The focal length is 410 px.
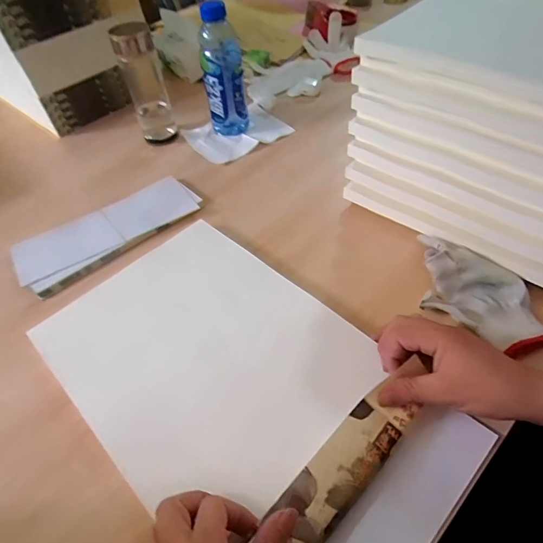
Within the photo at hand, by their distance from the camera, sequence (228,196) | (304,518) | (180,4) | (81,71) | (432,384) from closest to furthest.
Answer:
(304,518) < (432,384) < (228,196) < (81,71) < (180,4)

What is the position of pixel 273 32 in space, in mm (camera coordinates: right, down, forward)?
(6, -584, 991)

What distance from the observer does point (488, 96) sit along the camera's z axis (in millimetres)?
394

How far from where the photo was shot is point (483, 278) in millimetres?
473

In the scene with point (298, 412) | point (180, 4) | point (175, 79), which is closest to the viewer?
point (298, 412)

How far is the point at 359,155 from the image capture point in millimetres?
542

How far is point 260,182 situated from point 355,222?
186 millimetres

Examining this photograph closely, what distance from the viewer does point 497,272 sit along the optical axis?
0.472m

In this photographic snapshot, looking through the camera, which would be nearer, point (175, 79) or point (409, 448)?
point (409, 448)

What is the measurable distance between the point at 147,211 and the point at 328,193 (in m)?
0.279

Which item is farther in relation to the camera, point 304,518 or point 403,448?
point 403,448

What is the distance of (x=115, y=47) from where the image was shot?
2.089 ft

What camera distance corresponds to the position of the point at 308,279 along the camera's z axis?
1.699 ft

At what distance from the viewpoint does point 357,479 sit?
33.9 cm

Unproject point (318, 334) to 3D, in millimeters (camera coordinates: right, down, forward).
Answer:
(52, 69, 443)

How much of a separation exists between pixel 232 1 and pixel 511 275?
3.554 feet

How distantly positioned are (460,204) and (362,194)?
0.434 ft

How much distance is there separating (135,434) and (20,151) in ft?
2.162

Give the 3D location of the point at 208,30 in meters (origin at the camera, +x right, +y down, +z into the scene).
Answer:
(-0.099, -0.377, 0.635)

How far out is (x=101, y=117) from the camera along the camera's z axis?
0.839m

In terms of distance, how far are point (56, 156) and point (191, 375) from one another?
0.569 m

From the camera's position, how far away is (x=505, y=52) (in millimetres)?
545

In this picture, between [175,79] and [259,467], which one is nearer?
[259,467]
